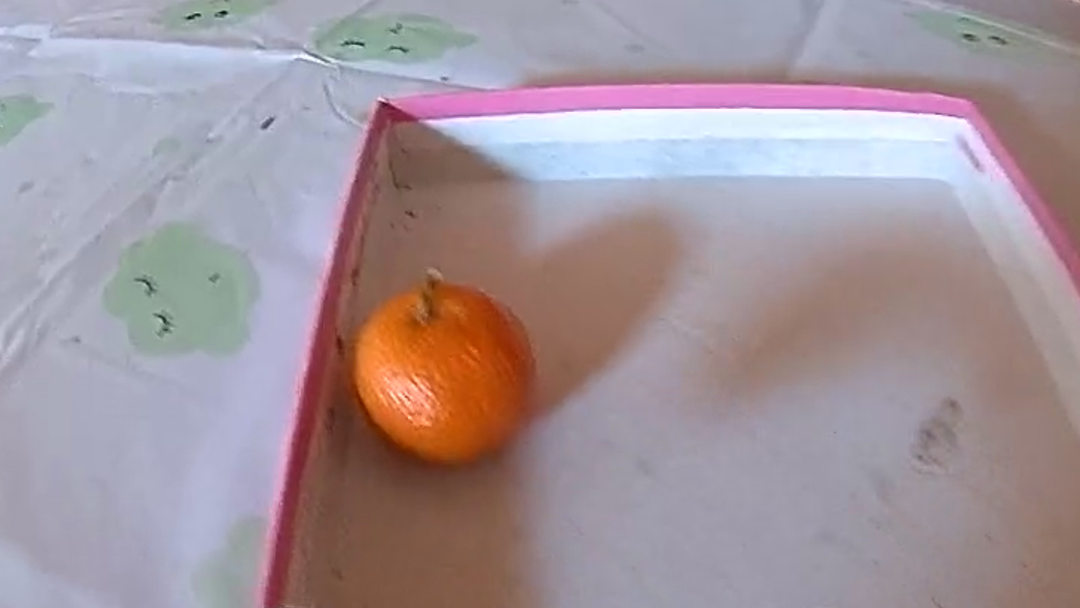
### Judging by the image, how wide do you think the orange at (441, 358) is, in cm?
approx. 3.9 cm

